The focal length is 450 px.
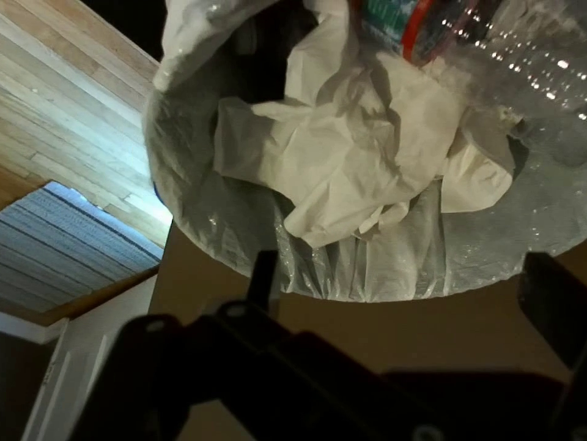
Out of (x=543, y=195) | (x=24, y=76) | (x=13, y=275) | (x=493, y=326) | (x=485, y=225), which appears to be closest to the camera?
(x=543, y=195)

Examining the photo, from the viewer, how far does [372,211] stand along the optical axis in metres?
0.336

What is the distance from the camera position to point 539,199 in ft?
1.037

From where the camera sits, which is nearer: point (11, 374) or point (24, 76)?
point (24, 76)

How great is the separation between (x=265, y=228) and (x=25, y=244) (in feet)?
7.206

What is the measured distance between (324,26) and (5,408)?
10.094 ft

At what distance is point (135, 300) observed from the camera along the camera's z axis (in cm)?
233.3

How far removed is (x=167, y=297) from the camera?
103.9 cm

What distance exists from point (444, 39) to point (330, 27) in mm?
62

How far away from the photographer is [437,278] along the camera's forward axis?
0.357 m

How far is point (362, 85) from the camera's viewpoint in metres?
0.289

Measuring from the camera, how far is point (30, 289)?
2503 millimetres

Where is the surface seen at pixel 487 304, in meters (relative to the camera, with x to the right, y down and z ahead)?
(0.184, 0.079, 0.417)

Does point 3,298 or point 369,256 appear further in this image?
point 3,298

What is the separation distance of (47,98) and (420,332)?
4.826 ft

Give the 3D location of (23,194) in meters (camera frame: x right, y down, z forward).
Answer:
(-1.088, -0.105, 1.862)

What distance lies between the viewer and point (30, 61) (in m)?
1.381

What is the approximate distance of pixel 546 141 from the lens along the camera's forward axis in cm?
26.3

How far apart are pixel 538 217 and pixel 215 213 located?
0.750ft

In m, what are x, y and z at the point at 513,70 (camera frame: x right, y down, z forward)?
(0.120, -0.081, 0.240)

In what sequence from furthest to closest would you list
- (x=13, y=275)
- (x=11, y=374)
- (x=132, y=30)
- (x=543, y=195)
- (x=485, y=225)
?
1. (x=11, y=374)
2. (x=13, y=275)
3. (x=132, y=30)
4. (x=485, y=225)
5. (x=543, y=195)

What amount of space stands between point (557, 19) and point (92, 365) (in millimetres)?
2562

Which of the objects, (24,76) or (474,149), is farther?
(24,76)
